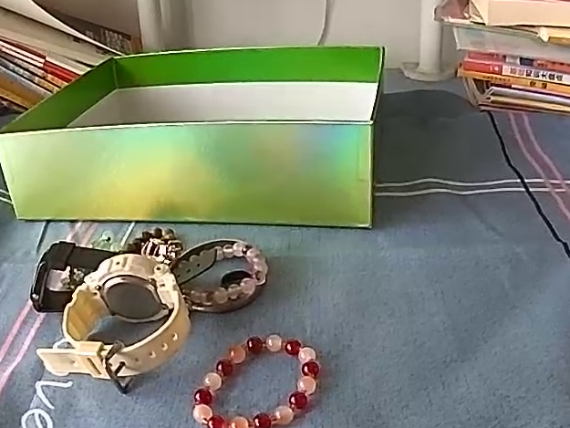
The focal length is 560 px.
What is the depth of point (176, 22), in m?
0.662
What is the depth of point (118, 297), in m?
0.274
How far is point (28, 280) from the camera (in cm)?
32.2
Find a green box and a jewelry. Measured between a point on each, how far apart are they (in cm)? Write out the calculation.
Green box: pixel (264, 137), depth ≈ 32.8 cm
Jewelry: pixel (300, 401), depth ≈ 24.1 cm
Gap in the image plane ≈ 14.1 cm
Depth gap = 32.8 - 24.1 = 8.7 cm
Total distance = sqrt(gap in the image plane^2 + depth gap^2) = sqrt(14.1^2 + 8.7^2) = 16.6 cm
